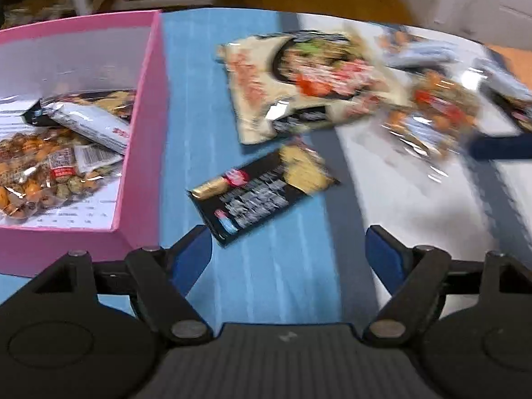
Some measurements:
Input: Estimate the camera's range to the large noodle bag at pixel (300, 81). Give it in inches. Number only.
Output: 12
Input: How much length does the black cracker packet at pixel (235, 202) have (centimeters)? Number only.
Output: 12
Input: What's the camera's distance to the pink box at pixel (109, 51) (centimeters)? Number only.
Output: 29
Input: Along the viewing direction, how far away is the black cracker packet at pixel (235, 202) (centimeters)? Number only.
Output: 27
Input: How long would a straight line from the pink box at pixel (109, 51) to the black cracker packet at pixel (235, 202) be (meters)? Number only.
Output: 0.19
